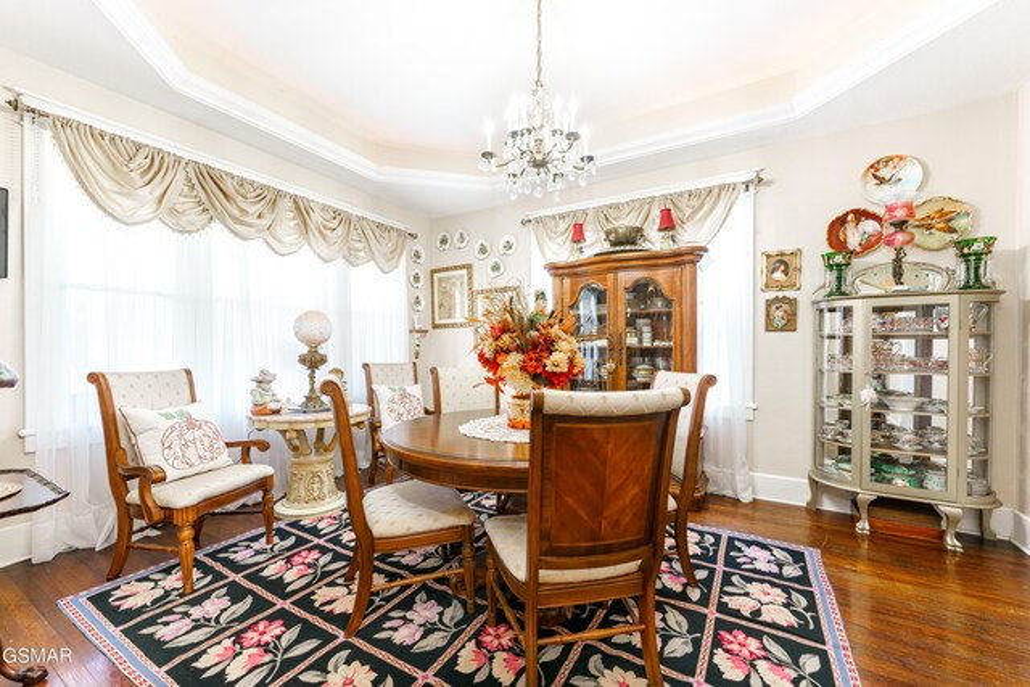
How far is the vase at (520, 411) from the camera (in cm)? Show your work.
Edges: (520, 393), (517, 429)
Real size ≈ 18.0 cm
Size in pixels = √((520 − 517)² + (429 − 393)²) = 36 px
Focal length ≈ 430 px
Distance from the camera = focal length × real size ÷ size in pixels = 430 × 18.0 ÷ 36 = 215.0 cm
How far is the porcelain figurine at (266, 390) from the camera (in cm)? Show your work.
Edges: (265, 369), (265, 415)
Real size ≈ 31.1 cm
Size in pixels = 415 − 369 = 46 px
Distance from the camera = focal length × real size ÷ size in pixels = 430 × 31.1 ÷ 46 = 290.7 cm
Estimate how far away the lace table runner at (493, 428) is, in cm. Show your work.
Edges: (459, 426), (529, 431)
Real size ≈ 33.9 cm
Size in pixels = √((529 − 459)² + (431 − 426)²) = 70 px
Distance from the camera = focal length × real size ÷ size in pixels = 430 × 33.9 ÷ 70 = 208.2 cm
